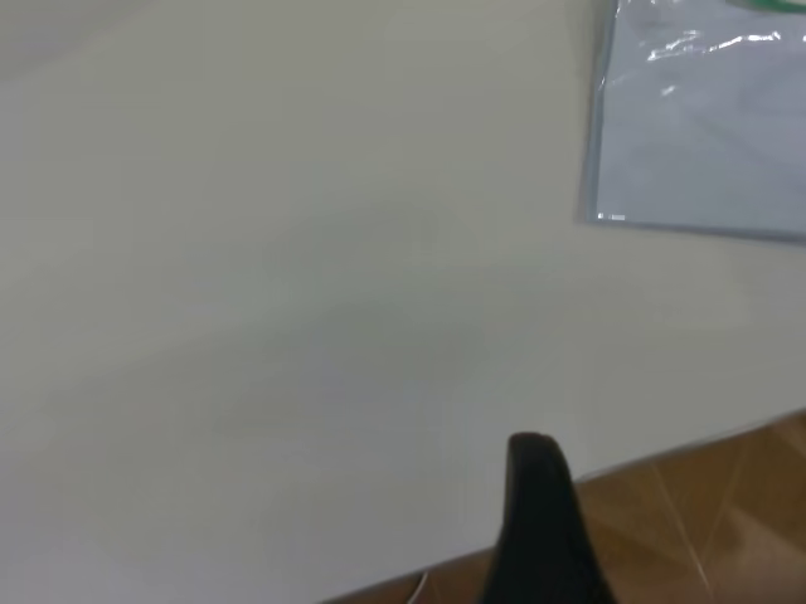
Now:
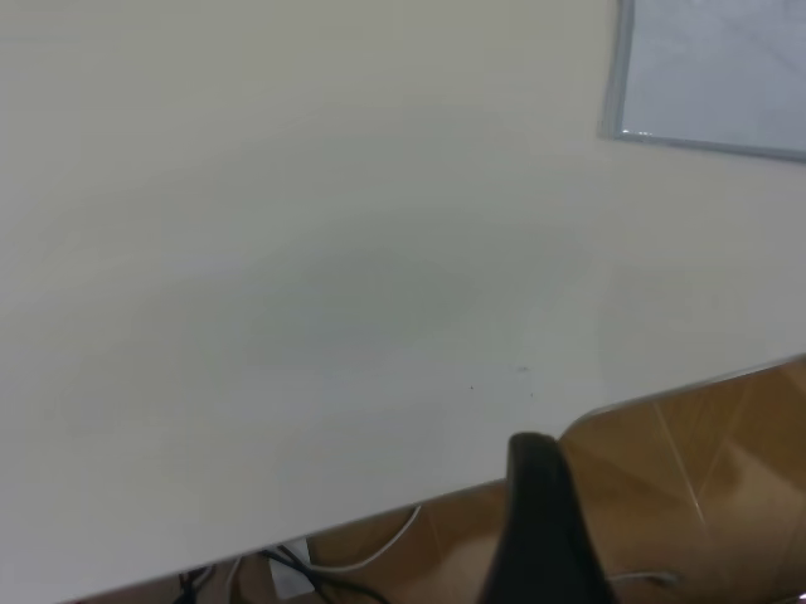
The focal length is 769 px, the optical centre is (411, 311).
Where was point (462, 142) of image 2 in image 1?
[454, 228]
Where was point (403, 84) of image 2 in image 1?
[398, 178]
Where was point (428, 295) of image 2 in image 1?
[428, 369]
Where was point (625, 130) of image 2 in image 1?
[599, 215]
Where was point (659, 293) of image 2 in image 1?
[641, 362]
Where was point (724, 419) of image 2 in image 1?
[723, 481]
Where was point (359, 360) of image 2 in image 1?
[365, 433]
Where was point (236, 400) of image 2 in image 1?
[250, 475]
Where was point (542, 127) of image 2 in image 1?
[526, 213]
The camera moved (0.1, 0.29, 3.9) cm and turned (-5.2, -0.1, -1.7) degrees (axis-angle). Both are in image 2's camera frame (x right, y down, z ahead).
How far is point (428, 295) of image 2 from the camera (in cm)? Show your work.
Same point in image 1: (428, 369)
Lens distortion: small
Without the rotation = (428, 369) rotated by (5.2, 0.1, 1.7) degrees = (429, 300)
Disparity in y = 300 - 295 = 5 px, too small to triangulate
Estimated depth ≈ 48.9 cm
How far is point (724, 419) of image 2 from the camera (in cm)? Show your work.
Same point in image 1: (723, 481)
Lens distortion: small
Without the rotation = (723, 481) rotated by (5.2, 0.1, 1.7) degrees = (715, 418)
Disparity in x = 715 - 724 = -9 px, too small to triangulate
Estimated depth ≈ 122.8 cm
